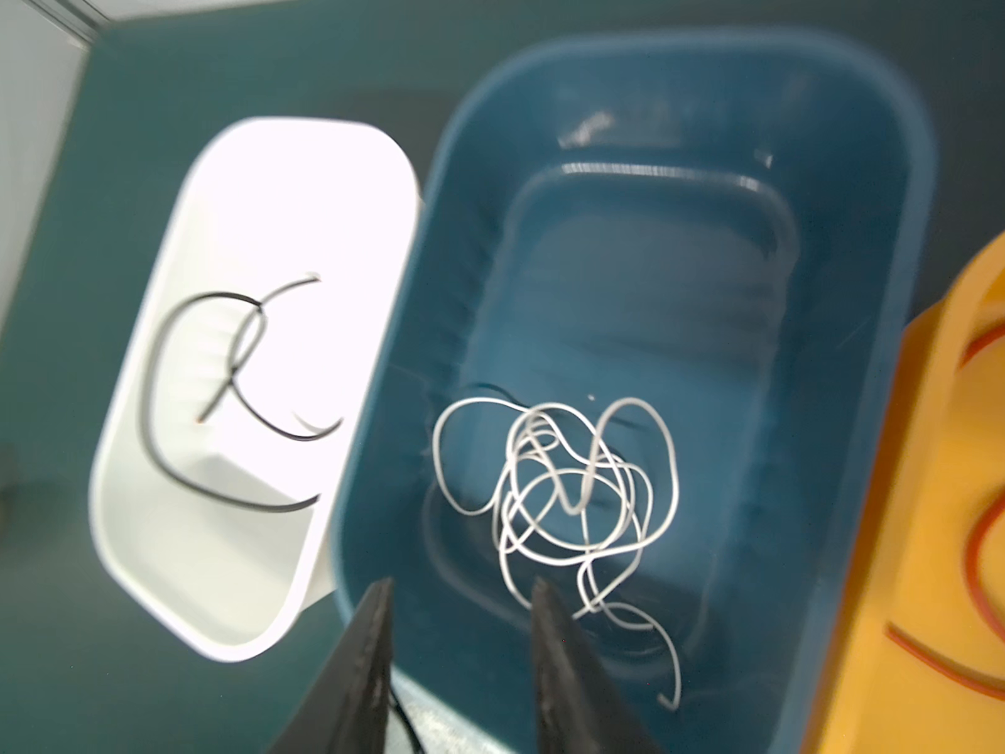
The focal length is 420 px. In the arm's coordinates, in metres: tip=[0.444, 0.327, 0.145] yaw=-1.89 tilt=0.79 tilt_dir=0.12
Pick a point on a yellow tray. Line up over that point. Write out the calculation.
Yellow tray: pixel (960, 443)
Spot straight below the gripper: (555, 532)
Error right in the picture ~ 0.149 m
Error up in the picture ~ 0.033 m
Picture right, in the arm's axes = (cos(yaw), sin(yaw)) = (cos(-1.89), sin(-1.89)) = (-0.314, -0.949)
Picture up, in the arm's axes = (-sin(yaw), cos(yaw)) = (0.949, -0.314)
Move = error right * picture right + error up * picture up = 0.149 * (-0.314, -0.949) + 0.033 * (0.949, -0.314) = (-0.015, -0.152) m
Target = tip + move = (0.444, 0.327) + (-0.015, -0.152) = (0.429, 0.175) m
Distance to move = sqrt((-0.015)**2 + (-0.152)**2) = 0.153 m
Already lined up (within 0.02 m)? 0.153 >= 0.02, so no
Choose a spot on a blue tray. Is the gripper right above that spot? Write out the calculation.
Blue tray: pixel (679, 192)
Spot straight below the gripper: (555, 532)
Error right in the picture ~ 0.069 m
Error up in the picture ~ 0.146 m
Picture right, in the arm's axes = (cos(yaw), sin(yaw)) = (cos(-1.89), sin(-1.89)) = (-0.314, -0.949)
Picture up, in the arm's axes = (-sin(yaw), cos(yaw)) = (0.949, -0.314)
Move = error right * picture right + error up * picture up = 0.069 * (-0.314, -0.949) + 0.146 * (0.949, -0.314) = (0.117, -0.111) m
Target = tip + move = (0.444, 0.327) + (0.117, -0.111) = (0.561, 0.216) m
Distance to move = sqrt(0.117**2 + (-0.111)**2) = 0.161 m
Lined up (within 0.02 m)? 0.161 >= 0.02, so no
